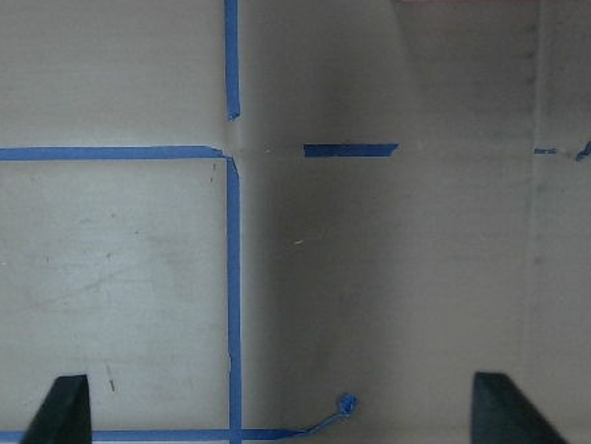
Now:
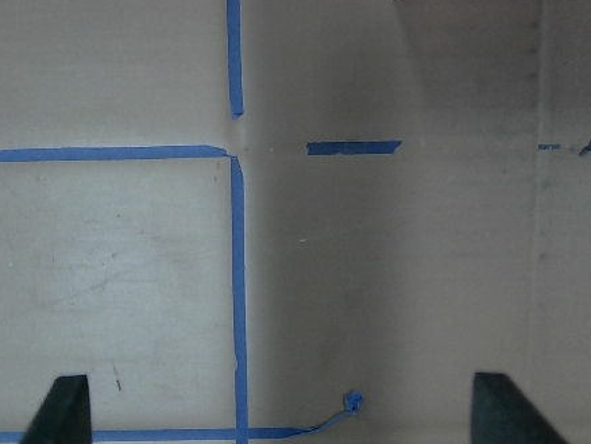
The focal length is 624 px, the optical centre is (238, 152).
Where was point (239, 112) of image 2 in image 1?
[236, 113]
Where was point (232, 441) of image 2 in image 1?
[225, 442]
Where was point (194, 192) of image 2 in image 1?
[190, 192]
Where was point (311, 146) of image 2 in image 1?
[307, 148]
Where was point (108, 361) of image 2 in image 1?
[102, 360]
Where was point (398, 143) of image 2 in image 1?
[395, 146]
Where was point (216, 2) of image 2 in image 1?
[214, 2]
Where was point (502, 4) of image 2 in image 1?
[500, 8]
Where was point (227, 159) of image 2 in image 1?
[223, 160]
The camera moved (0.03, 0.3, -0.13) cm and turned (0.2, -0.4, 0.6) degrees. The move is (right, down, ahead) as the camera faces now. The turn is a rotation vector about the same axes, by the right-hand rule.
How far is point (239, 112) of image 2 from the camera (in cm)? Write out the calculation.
In image 1: (236, 113)
Lens distortion: small
With the camera's turn undone = (236, 113) rotated by (-0.2, 0.4, -0.6) degrees = (240, 115)
Parallax in y = 115 - 112 = 3 px, too small to triangulate
Depth by eye ≈ 49.3 cm
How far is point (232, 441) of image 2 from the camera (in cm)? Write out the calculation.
In image 1: (225, 442)
Lens distortion: small
With the camera's turn undone = (225, 442) rotated by (-0.2, 0.4, -0.6) degrees = (232, 445)
Parallax in y = 445 - 441 = 4 px, too small to triangulate
Depth by eye ≈ 52.6 cm
